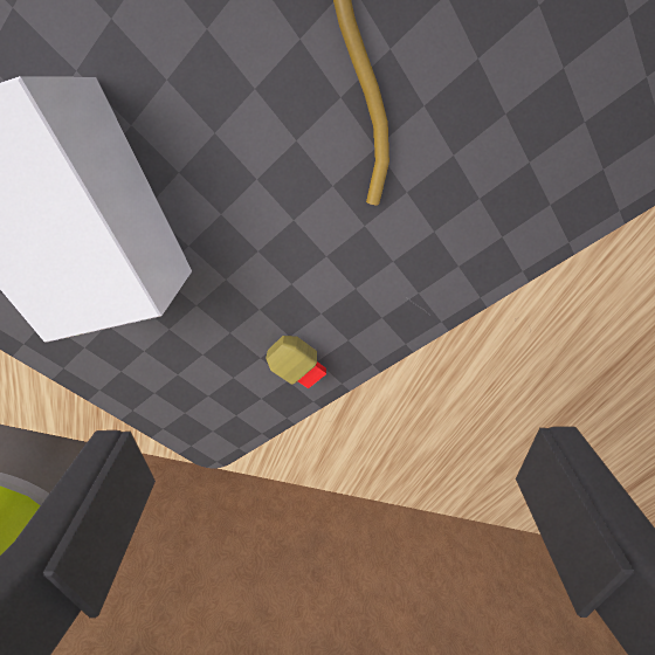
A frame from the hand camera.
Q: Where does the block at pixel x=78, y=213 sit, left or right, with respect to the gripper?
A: Left
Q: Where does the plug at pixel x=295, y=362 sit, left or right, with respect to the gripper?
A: Left
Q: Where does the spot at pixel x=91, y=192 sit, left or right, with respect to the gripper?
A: Left
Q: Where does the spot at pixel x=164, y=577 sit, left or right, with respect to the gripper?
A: Left
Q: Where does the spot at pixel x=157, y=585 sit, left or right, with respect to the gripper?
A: Left
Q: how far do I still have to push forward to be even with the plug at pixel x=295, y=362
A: 8.6 cm
